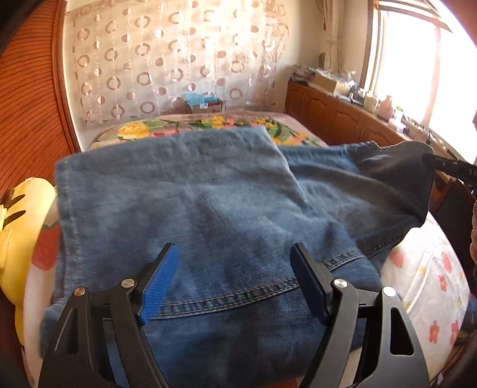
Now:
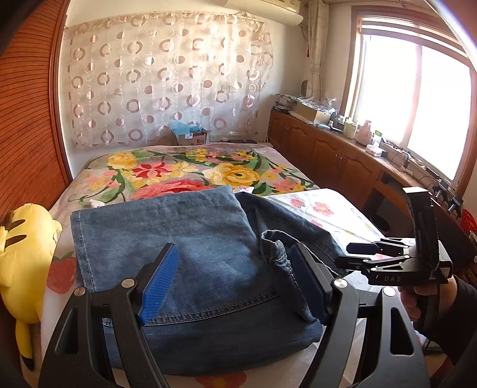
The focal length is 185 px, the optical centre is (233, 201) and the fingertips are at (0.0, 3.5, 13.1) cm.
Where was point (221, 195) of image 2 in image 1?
[255, 134]
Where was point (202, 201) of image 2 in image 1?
[232, 140]
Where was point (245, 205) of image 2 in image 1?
[283, 153]
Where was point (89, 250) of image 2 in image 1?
[75, 206]
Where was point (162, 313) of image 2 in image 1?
[173, 298]
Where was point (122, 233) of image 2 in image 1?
[120, 181]
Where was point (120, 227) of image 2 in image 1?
[119, 172]
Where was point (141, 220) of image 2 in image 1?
[148, 162]
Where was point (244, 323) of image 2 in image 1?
[306, 308]
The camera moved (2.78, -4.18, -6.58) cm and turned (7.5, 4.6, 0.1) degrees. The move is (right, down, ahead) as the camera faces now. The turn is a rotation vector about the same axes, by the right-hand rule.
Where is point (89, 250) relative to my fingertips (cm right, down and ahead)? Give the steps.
In image 1: (75, 206)
Lens distortion: noticeable, but triangulation still works here
Corrected for the turn = (75, 206) rotated by (-7.5, -4.6, -0.1) degrees = (45, 232)
Disparity in x = 45 - 89 = -44 px
Pixels from centre = 45 - 233 = -188 px
Depth = (focal length * move right - pixels from centre * move ahead) / disparity = (185 * 2.78 - (-188) * (-6.58)) / (-44) = (514.3 - 1237.04) / (-44) = -722.74 / (-44) = 16.4 cm
Right of the camera: about -16.9 cm
Down from the camera: about 5.8 cm
From the fingertips = (right, down, depth) - fingertips = (-16.9, 5.8, 16.4) - (0.0, 3.5, 13.1) = (-16.9, 2.3, 3.3) cm
Between the fingers? no
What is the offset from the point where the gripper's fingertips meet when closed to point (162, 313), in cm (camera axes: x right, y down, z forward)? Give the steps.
In image 1: (173, 298)
Lens distortion: too large to triangulate
Depth: about 15.8 cm
Right of the camera: about -7.4 cm
Down from the camera: about 11.7 cm
From the fingertips = (right, down, depth) - fingertips = (-7.4, 11.7, 15.8) - (0.0, 3.5, 13.1) = (-7.4, 8.2, 2.7) cm
Between the fingers? no
